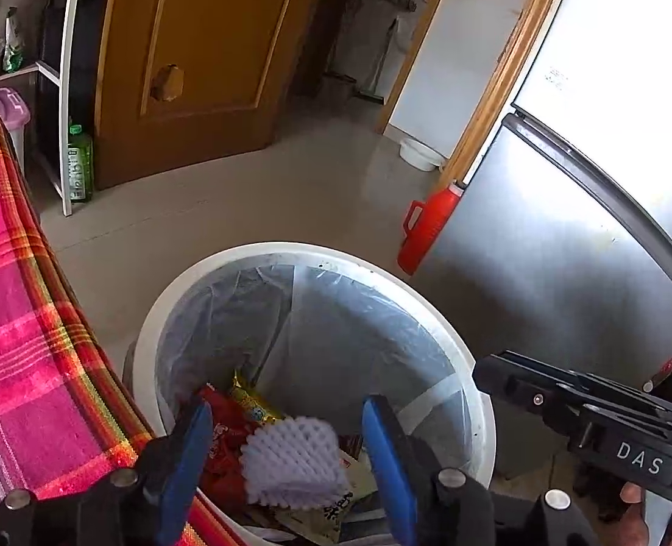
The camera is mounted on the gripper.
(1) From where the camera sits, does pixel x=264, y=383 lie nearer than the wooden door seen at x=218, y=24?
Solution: Yes
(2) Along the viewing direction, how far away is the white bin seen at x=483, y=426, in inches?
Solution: 9.1 inches
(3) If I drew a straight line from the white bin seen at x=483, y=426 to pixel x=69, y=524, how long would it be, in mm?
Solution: 246 millimeters
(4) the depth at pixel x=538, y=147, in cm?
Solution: 49.4 centimeters
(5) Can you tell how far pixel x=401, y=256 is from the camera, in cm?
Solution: 121.1 centimeters
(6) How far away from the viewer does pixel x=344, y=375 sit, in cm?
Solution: 33.9 centimeters
